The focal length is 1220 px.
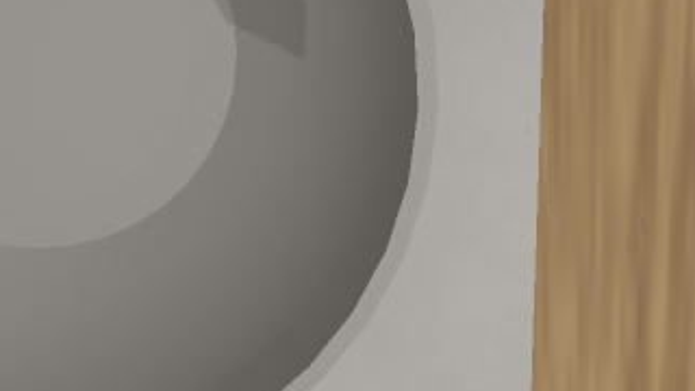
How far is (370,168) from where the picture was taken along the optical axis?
0.638 ft

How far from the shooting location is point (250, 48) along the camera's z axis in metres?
0.210

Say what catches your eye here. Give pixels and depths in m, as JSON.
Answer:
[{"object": "bowl", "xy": [7, 94], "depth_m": 0.214}]

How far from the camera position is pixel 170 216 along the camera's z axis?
8.67 inches

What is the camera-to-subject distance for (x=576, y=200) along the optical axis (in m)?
0.227

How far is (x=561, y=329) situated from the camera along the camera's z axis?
0.236m

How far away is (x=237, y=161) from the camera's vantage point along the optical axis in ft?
0.705
